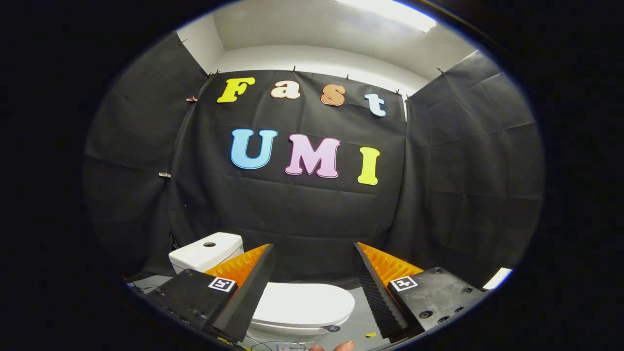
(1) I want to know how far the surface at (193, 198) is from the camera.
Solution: 84.1cm
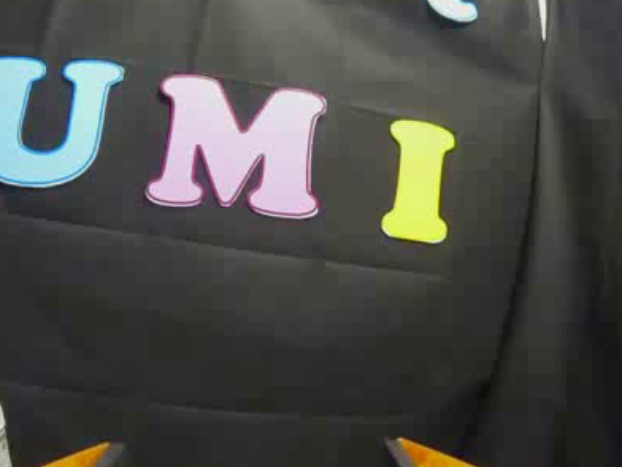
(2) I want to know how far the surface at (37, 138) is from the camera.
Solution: 88.4cm
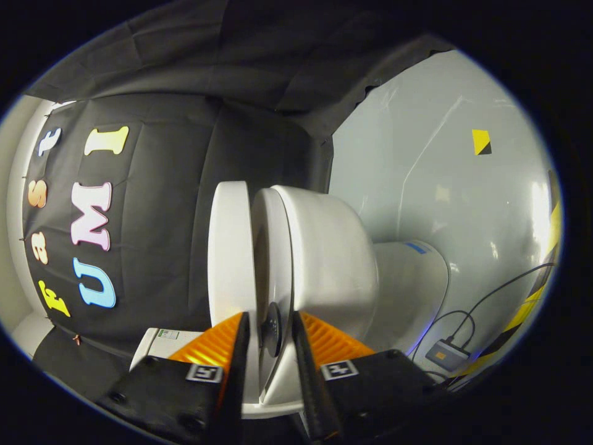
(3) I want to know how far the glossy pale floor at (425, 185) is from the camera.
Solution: 32.5cm
